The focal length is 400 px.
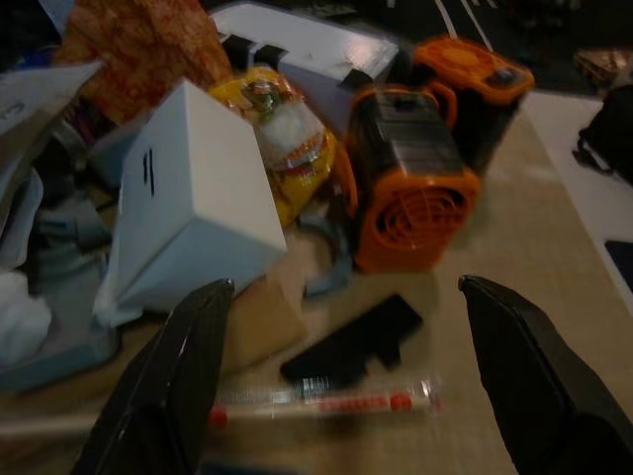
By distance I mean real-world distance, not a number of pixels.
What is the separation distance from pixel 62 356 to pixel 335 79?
21.0 cm

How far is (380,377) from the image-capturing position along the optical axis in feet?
0.598

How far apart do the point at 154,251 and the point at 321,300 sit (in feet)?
0.312

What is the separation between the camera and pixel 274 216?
16.6 centimetres

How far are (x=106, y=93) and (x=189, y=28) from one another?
0.214ft

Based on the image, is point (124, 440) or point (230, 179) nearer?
point (124, 440)

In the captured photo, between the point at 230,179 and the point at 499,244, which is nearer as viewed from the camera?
the point at 230,179

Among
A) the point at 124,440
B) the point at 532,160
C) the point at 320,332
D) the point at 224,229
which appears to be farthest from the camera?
the point at 532,160

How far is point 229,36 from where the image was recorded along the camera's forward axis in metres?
0.288

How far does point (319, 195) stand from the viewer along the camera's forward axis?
25.8cm

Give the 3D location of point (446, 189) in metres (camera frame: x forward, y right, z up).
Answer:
(0.187, 0.061, 0.019)

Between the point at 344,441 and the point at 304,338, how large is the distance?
0.048 meters

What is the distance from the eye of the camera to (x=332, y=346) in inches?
7.42

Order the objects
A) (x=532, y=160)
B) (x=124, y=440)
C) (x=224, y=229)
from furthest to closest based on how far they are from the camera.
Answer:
(x=532, y=160)
(x=224, y=229)
(x=124, y=440)

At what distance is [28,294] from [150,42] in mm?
161

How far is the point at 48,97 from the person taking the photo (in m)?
0.179

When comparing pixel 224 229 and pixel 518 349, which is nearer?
pixel 518 349

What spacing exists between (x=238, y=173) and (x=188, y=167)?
1.08 inches

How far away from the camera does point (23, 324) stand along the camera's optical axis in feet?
0.492

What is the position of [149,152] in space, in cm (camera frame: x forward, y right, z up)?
(17.5, -7.1, 3.3)

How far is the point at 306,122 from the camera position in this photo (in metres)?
0.219

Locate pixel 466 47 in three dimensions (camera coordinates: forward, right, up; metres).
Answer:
(0.271, 0.102, 0.122)

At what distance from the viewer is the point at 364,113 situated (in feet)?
0.716
